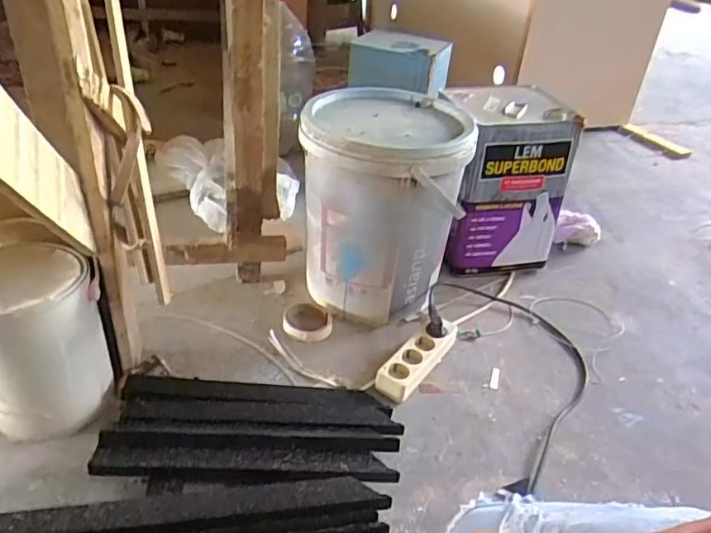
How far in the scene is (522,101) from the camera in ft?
3.712

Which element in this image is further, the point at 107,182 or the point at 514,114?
the point at 514,114

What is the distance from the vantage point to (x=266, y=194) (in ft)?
3.524

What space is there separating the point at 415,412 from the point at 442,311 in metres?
0.265

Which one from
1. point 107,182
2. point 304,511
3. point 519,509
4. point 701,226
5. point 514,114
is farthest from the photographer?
point 701,226

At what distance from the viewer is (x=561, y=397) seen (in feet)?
3.133

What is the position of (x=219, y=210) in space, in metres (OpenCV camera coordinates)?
(-0.304, -0.125, 1.281)

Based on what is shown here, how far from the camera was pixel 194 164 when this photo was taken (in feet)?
4.521

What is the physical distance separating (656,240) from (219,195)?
3.428 feet

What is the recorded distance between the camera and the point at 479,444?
2.868ft

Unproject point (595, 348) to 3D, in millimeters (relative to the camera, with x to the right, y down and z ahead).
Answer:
(444, 152, 1057)

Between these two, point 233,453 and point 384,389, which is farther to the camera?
point 384,389

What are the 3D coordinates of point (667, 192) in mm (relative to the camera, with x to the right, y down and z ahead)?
(863, -205, 1583)

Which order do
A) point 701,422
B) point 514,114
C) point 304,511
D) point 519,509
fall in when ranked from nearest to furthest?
point 519,509
point 304,511
point 701,422
point 514,114

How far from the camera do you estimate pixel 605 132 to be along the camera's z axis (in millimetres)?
1809

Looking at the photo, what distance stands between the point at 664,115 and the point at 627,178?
580mm

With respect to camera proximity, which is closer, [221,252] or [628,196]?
[221,252]

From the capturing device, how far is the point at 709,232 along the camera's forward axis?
4.686ft

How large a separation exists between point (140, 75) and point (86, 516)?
1827mm

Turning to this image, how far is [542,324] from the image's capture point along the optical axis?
1108 mm

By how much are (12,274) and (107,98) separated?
270 millimetres

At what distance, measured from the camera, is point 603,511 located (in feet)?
1.806

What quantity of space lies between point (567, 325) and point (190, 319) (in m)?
0.715
